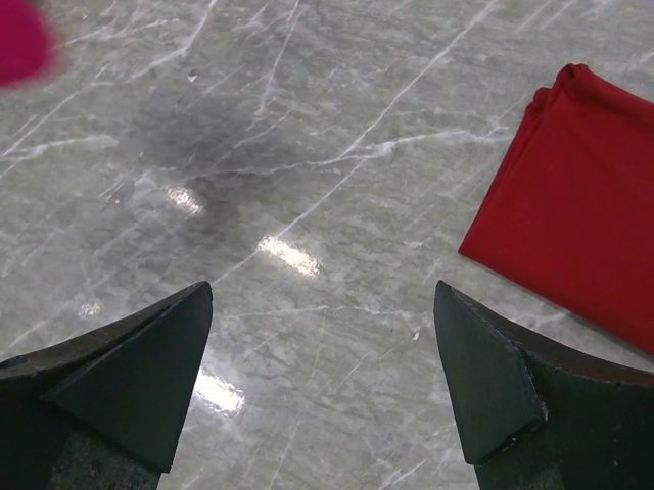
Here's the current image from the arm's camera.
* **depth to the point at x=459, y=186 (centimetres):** 38.6
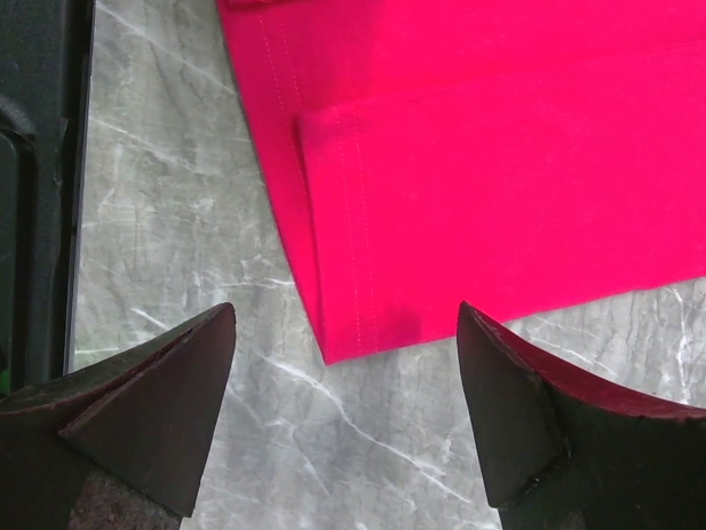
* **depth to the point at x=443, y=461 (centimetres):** 22.1
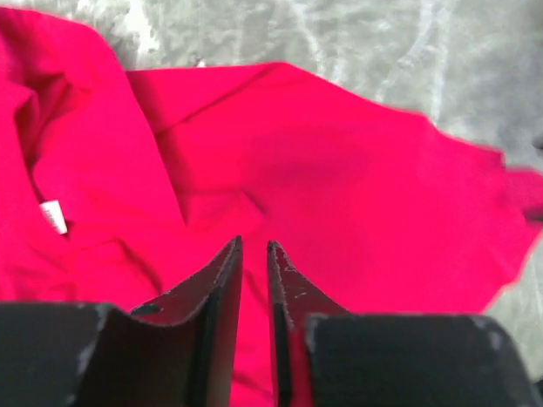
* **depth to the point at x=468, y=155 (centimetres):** 32.5
